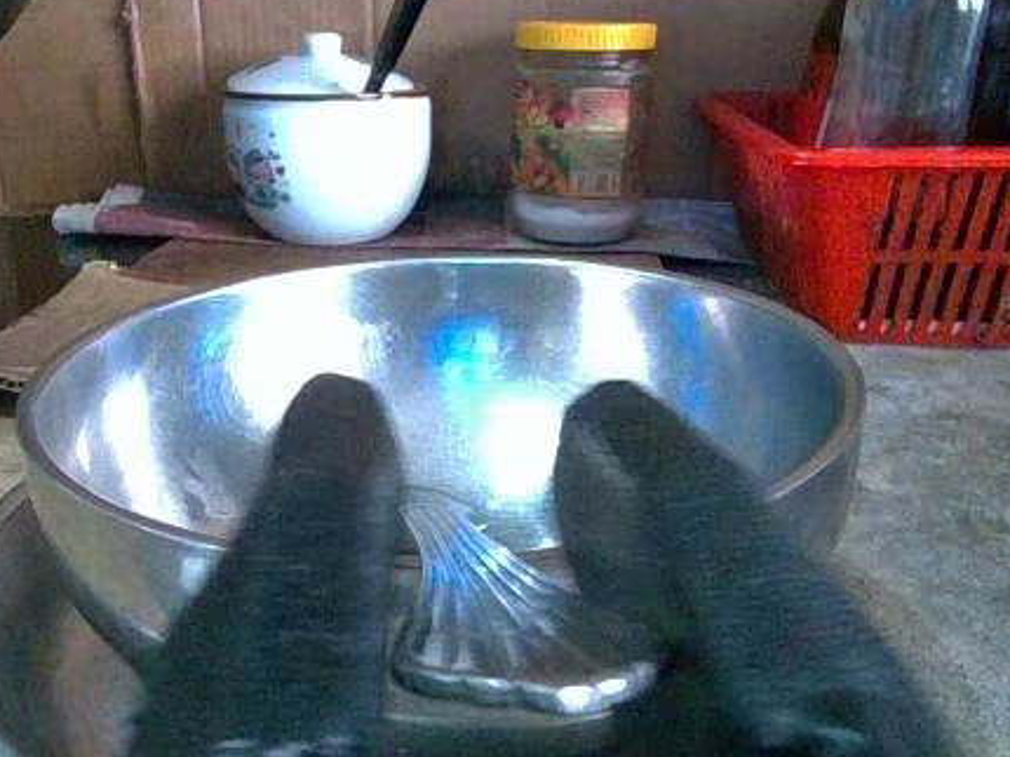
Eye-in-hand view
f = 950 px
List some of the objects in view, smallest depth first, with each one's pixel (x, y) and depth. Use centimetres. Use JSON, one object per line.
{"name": "stainless steel bowl", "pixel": [144, 443], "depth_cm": 19.0}
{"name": "white enamel pot", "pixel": [313, 158], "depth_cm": 48.6}
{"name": "glass jar", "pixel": [581, 118], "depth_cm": 48.6}

